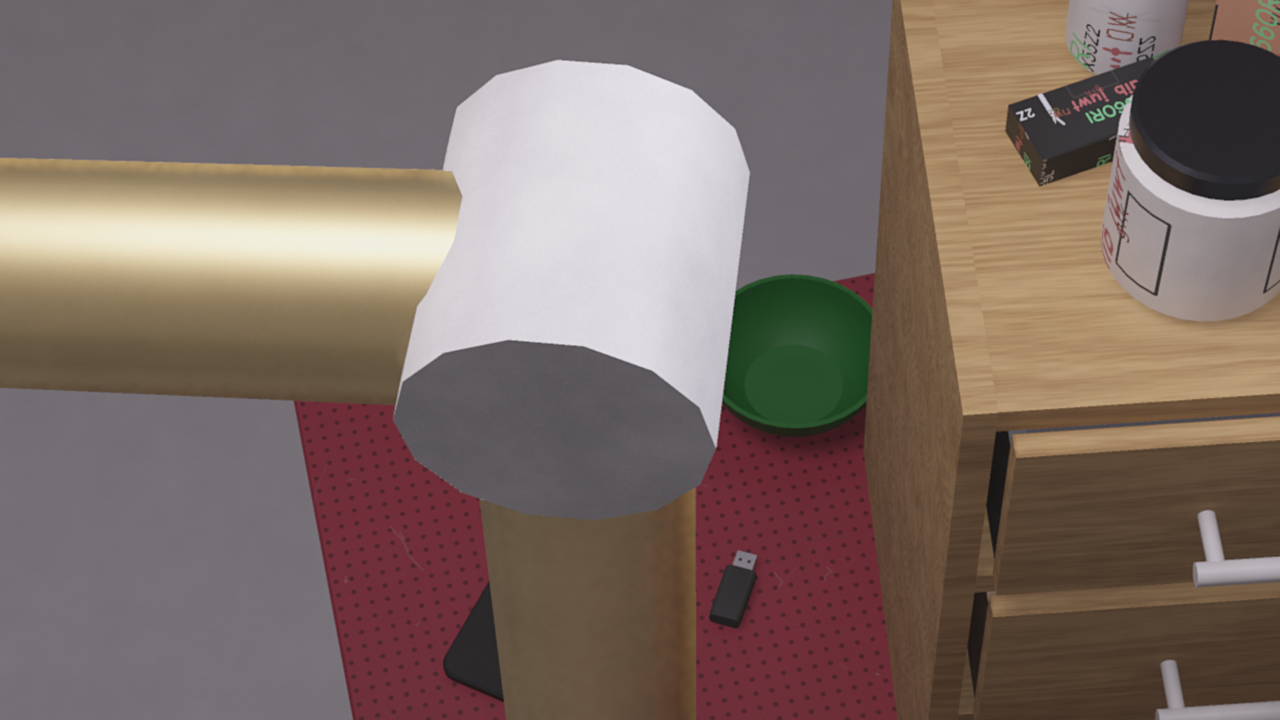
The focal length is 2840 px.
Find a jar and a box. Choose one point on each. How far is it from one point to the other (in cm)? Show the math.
Jar: at (1198, 183), depth ~ 115.1 cm
Box: at (1072, 123), depth ~ 126.5 cm
Offset across the image ~ 4.8 cm
Depth offset = 126.5 - 115.1 = 11.4 cm
Total distance = sqrt(offset across the image**2 + depth offset**2) = sqrt(4.8**2 + 11.4**2) = 12.4 cm
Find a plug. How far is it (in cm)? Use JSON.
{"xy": [734, 591], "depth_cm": 163.5}
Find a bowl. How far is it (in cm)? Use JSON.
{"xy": [797, 355], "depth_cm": 173.6}
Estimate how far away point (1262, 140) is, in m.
1.156
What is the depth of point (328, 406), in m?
1.730
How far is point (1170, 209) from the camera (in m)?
1.167
